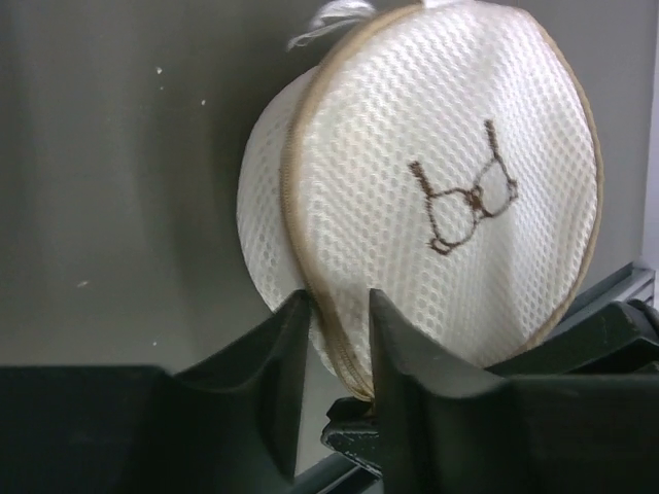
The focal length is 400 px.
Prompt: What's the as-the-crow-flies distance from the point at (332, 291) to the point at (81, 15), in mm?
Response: Roughly 139 mm

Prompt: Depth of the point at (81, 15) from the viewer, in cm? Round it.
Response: Roughly 15 cm

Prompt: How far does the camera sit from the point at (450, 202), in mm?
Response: Roughly 159 mm

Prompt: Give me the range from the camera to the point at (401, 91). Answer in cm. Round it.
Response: Roughly 15 cm

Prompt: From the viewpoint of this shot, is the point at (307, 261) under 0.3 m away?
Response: Yes

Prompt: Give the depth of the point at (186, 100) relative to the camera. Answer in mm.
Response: Roughly 176 mm

